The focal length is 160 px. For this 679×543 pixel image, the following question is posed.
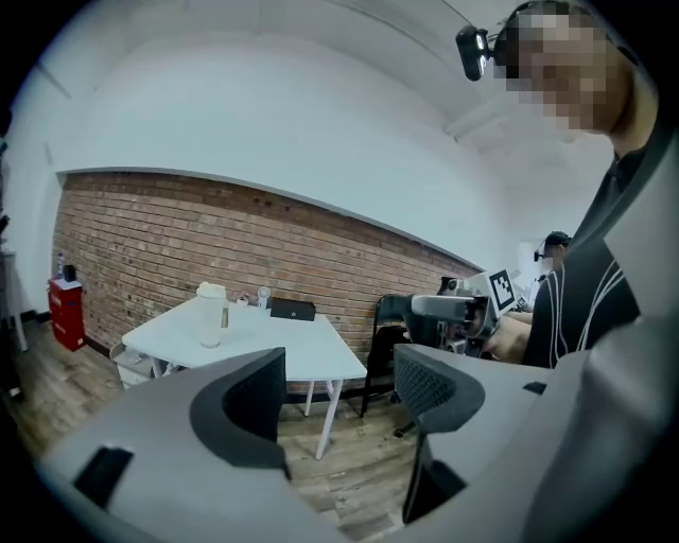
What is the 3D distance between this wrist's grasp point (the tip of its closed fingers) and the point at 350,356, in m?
0.531

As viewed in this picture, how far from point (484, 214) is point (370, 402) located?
2.337 m

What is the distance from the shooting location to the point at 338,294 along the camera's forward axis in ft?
3.490

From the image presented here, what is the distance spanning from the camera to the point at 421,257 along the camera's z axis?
130.3cm

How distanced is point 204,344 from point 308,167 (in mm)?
940

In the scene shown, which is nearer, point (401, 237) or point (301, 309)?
point (301, 309)

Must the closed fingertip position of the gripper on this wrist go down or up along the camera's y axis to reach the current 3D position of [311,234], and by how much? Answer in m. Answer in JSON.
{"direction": "up", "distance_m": 0.281}

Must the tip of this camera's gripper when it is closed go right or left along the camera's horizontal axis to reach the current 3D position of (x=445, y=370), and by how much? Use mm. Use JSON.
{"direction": "right", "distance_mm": 35}

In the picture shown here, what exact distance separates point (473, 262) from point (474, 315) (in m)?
1.746

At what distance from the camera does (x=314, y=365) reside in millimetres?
469

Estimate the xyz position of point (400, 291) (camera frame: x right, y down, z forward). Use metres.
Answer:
(0.487, 0.160, 1.243)

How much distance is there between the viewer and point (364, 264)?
3.648ft

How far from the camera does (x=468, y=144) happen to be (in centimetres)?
134.0

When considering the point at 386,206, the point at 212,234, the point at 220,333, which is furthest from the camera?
the point at 386,206

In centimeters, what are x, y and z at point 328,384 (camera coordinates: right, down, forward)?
(-5.4, 50.9, 63.1)

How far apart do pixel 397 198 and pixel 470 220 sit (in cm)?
100.8

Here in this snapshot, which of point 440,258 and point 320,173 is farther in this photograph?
point 440,258

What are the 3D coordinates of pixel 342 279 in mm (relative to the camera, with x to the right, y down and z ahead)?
(12, 54, 1063)

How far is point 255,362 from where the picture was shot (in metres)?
0.064

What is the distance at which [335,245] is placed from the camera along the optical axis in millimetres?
1031

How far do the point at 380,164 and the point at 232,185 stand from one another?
94.6 centimetres

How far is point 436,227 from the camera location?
1160 millimetres

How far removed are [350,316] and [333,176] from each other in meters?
0.915

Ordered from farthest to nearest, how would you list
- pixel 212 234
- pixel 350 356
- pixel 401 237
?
1. pixel 401 237
2. pixel 212 234
3. pixel 350 356

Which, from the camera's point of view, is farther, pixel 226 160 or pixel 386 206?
pixel 386 206

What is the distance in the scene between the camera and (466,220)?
1.313m

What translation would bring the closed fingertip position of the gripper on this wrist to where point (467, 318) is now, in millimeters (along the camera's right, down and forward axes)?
(154, 7, 59)
